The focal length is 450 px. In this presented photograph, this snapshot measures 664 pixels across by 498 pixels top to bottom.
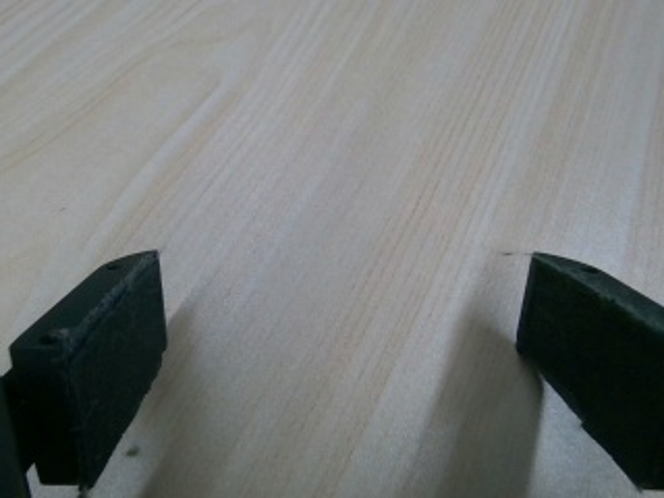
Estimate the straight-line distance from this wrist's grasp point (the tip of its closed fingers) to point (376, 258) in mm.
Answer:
10

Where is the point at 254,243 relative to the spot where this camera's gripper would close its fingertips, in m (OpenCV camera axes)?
(-0.022, -0.009, 0.000)

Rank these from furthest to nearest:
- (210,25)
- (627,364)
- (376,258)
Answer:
(210,25) > (376,258) > (627,364)

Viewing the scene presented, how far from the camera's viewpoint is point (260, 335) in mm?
103

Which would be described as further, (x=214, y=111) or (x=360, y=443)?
(x=214, y=111)

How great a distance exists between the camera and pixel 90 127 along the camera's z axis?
0.422 ft

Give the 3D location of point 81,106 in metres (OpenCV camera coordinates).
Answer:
(-0.076, -0.043, 0.132)

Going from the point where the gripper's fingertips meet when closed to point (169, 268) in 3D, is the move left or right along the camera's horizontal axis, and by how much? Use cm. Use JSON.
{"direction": "left", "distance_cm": 4.3}

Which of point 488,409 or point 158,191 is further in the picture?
point 158,191

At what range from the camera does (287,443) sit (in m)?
0.09

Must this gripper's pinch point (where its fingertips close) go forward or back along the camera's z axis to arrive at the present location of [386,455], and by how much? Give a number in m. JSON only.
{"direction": "back", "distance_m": 0.021}

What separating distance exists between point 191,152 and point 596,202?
0.372 feet

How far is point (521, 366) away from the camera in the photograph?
10.4cm

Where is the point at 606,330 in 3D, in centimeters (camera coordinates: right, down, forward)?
(4.3, 1.3, 7.4)

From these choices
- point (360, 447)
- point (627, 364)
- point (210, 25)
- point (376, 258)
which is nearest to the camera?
point (627, 364)

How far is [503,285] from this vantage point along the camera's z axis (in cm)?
11.4

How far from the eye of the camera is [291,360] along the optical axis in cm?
10.1

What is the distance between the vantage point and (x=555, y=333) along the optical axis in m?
0.08

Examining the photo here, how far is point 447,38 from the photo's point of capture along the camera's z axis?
15.7 centimetres

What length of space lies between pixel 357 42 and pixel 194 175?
7.5cm

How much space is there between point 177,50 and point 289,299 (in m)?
0.10

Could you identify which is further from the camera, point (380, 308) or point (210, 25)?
point (210, 25)

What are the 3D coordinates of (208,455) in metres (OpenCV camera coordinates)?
(-0.025, 0.042, 0.090)

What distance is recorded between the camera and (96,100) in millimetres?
134

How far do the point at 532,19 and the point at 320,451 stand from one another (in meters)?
0.16

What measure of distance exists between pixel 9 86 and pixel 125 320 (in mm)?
112

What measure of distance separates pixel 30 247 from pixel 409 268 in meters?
0.10
